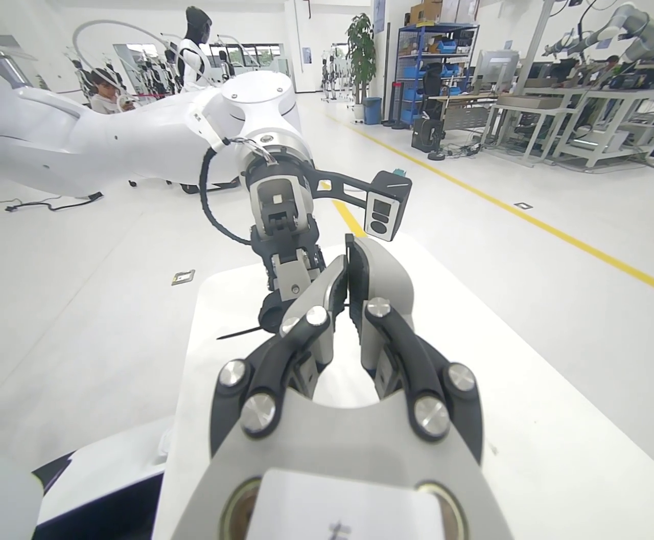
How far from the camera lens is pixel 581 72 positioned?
272.7 centimetres

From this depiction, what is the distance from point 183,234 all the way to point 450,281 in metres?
2.256

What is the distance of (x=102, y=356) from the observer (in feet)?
3.784

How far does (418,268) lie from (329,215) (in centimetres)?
168.1

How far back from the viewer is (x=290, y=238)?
0.162m

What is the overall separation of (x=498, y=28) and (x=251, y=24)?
510.9 centimetres

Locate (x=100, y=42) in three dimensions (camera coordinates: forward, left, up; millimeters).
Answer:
(4093, 4484, 3835)

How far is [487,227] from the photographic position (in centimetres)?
193.2

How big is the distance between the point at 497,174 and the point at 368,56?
13.002 ft

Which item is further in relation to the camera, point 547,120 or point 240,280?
point 547,120

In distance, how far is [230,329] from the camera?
0.462 metres

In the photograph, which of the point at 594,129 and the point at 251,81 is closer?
the point at 251,81

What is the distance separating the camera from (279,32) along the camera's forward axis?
5.344 meters

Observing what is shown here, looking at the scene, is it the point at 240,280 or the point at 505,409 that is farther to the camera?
the point at 240,280

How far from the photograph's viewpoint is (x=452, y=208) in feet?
7.276

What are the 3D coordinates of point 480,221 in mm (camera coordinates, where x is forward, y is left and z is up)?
(2019, -1186, 281)

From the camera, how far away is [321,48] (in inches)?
220.80

